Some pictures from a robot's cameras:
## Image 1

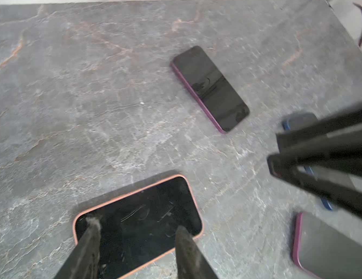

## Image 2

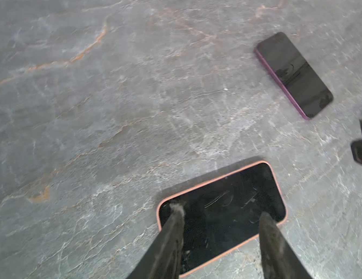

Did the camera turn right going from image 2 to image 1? yes
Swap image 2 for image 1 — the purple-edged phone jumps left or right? left
